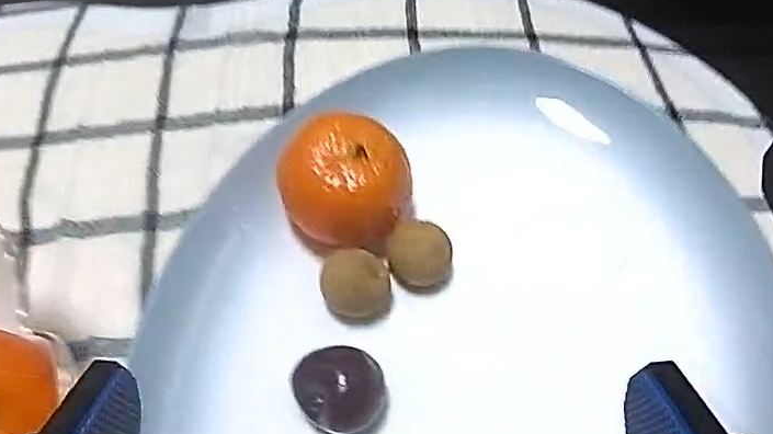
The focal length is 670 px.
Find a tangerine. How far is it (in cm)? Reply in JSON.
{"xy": [344, 180], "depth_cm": 22.3}
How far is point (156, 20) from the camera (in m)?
0.339
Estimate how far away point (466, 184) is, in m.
0.269
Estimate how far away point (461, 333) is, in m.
0.229
